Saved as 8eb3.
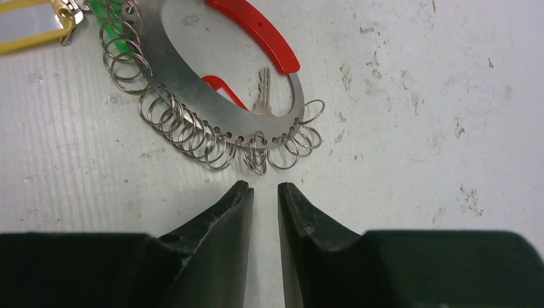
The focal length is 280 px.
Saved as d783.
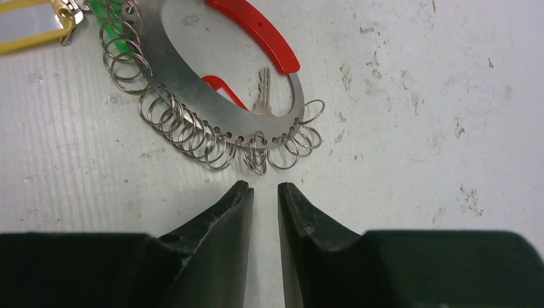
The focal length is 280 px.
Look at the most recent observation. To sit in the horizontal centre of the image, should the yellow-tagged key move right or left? Right
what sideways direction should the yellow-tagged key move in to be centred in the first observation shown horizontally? Right
